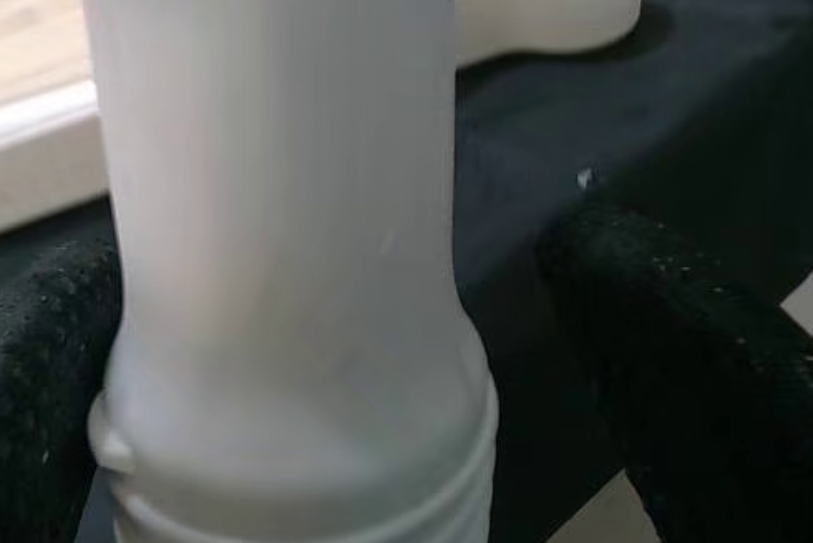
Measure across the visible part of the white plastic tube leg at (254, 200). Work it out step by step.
True size ~ 3.4 cm
Endpoints: (116, 208), (451, 190)
Size in the image = sqrt((451 - 116)**2 + (208 - 190)**2) = 335 px
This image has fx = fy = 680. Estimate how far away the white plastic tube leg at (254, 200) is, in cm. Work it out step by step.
Depth = focal length * true size / size in the image = 680 * 3.4 / 335 = 6.9 cm
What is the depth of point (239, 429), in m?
0.07
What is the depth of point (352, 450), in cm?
6.5
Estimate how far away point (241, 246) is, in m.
0.06
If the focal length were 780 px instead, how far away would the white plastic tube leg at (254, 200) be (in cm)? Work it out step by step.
Depth = focal length * true size / size in the image = 780 * 3.4 / 335 = 7.9 cm
